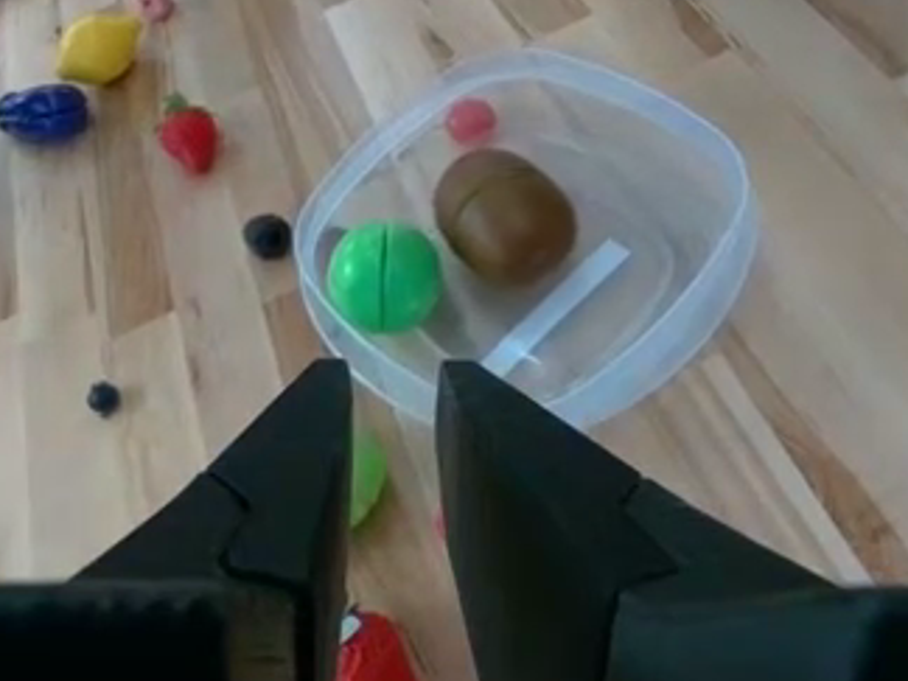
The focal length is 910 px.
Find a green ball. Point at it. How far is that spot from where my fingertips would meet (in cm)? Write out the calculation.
Where the fingertips would meet: pixel (410, 409), depth ≈ 11.0 cm
Green ball: pixel (385, 270), depth ≈ 37.5 cm
Forward = object depth - fingertip depth = 37.5 - 11.0 = 26.5 cm
Right of the fingertips ≈ 1.4 cm
Down from the fingertips ≈ -1.1 cm
Total distance = sqrt(forward^2 + right^2 + down^2) = sqrt(26.5^2 + 1.4^2 + (-1.1)^2) = 26.6 cm
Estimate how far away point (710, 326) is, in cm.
36.9
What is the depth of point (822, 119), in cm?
40.4
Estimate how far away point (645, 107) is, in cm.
43.8
